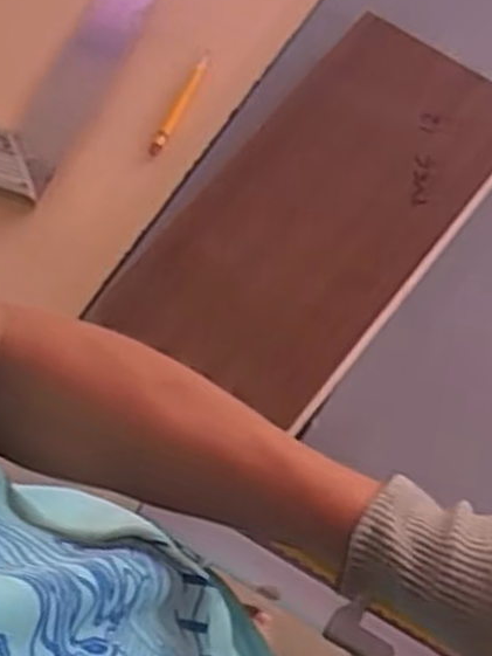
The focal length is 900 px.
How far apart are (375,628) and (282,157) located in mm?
318

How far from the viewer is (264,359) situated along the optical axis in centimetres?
56.0

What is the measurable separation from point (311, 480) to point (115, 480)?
0.098 meters

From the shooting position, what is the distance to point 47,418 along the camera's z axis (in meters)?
0.429

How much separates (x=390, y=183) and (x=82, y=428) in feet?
0.928

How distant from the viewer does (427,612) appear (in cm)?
36.3

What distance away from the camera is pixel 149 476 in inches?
16.64

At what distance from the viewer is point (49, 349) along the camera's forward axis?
426mm

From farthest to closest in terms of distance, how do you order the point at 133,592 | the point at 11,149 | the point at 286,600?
1. the point at 11,149
2. the point at 286,600
3. the point at 133,592

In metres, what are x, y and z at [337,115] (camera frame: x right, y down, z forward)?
(0.064, -0.147, 0.619)

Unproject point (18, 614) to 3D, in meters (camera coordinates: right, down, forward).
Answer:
(-0.072, 0.091, 0.292)

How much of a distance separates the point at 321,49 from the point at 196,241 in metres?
0.175

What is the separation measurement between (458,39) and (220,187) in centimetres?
21.2

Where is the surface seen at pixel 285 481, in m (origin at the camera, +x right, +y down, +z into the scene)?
(0.018, 0.068, 0.397)

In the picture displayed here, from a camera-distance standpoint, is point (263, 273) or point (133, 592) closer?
point (133, 592)

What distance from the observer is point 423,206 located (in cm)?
58.8

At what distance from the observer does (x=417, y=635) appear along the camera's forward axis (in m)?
0.519

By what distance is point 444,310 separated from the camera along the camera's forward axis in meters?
0.582

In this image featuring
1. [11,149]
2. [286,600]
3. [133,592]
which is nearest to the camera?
[133,592]

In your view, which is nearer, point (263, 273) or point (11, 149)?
point (263, 273)

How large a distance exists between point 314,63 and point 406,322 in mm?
205

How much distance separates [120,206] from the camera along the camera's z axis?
65.7 centimetres
